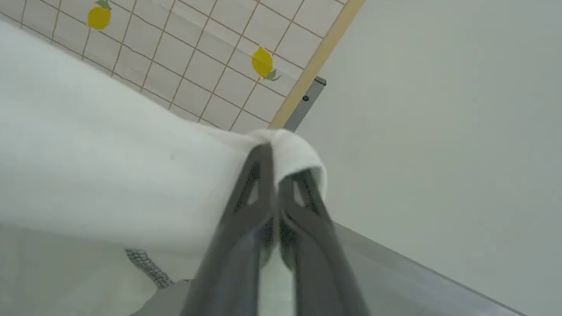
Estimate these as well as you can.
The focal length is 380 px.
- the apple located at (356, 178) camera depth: apple not visible
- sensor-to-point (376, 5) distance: 62.0 cm
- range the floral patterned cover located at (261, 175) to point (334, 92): no floral patterned cover in view
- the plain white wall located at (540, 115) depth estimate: 71.4 cm
